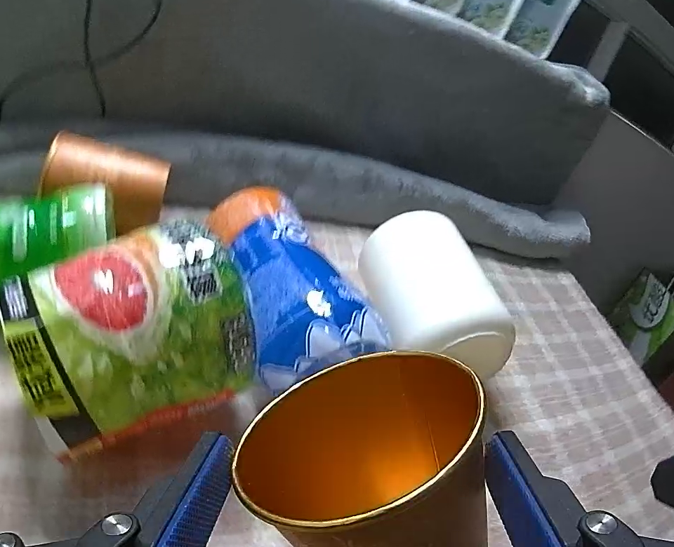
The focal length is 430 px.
<question>Depth to pixel x=670, y=274, please. I need it in m.</question>
<answer>About 0.615 metres.</answer>
<question>Looking at this photo, would you say pixel x=401, y=149 is nearer to the camera than pixel x=604, y=74?</question>
<answer>Yep.</answer>
<question>Could you check if pixel x=418, y=72 is closer to the camera than 0.7 metres?</question>
<answer>Yep.</answer>
<question>Please tell me the depth of pixel x=324, y=544 as seen from the camera. I need it in m.</question>
<answer>About 0.081 metres.</answer>
<question>Estimate how far from the lens pixel x=438, y=486 is. I need it in m.</question>
<answer>About 0.081 metres.</answer>
<question>Give the 3D distance separating pixel x=670, y=274 and pixel x=401, y=149. I need it in m.</question>
<answer>About 0.598 metres.</answer>
<question>how far is it pixel x=331, y=416 to pixel x=418, y=72
I need it in m.</question>
<answer>About 0.310 metres.</answer>
<question>Tell me how far into the scene pixel x=331, y=416 sits, measured from the camera. I need it in m.</question>
<answer>About 0.133 metres.</answer>
